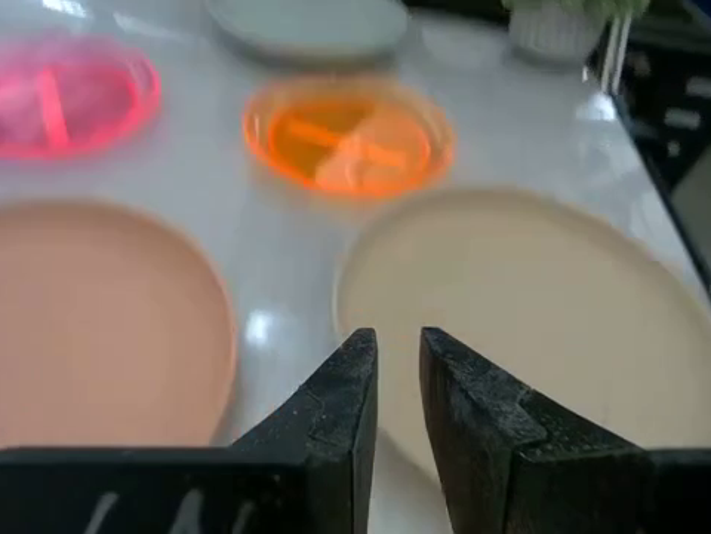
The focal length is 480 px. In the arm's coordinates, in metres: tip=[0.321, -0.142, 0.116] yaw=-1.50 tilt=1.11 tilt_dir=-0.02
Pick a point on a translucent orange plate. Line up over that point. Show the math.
Translucent orange plate: at (353, 135)
Going straight down, the gripper lands at: (332, 511)
Gap right in the picture ≈ 0.008 m
Gap up in the picture ≈ 0.270 m
Picture right, in the arm's axes = (cos(yaw), sin(yaw)) = (cos(-1.50), sin(-1.50)) = (0.071, -0.997)
Picture up, in the arm's axes = (-sin(yaw), cos(yaw)) = (0.997, 0.071)
Move = gap right * picture right + gap up * picture up = 0.008 * (0.071, -0.997) + 0.270 * (0.997, 0.071) = (0.270, 0.011) m
New position = tip + move = (0.321, -0.142) + (0.270, 0.011) = (0.591, -0.131) m
Distance to move = sqrt(0.270^2 + 0.011^2) = 0.270 m
Lined up before moving (within 0.02 m)? 0.270 >= 0.02, so no
